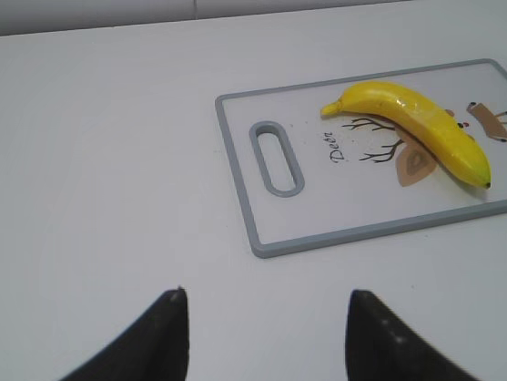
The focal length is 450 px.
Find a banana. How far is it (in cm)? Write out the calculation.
Pixel: (395, 102)
Endpoints: (344, 92), (486, 158)
Size in pixels = sqrt((486 - 344)**2 + (158 - 92)**2) = 157 px
True size ~ 16.1 cm
Distance from the camera = focal length * true size / size in pixels = 450 * 16.1 / 157 = 46.1 cm
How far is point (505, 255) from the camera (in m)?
0.398
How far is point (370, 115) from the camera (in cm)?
50.5
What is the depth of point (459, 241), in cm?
40.7
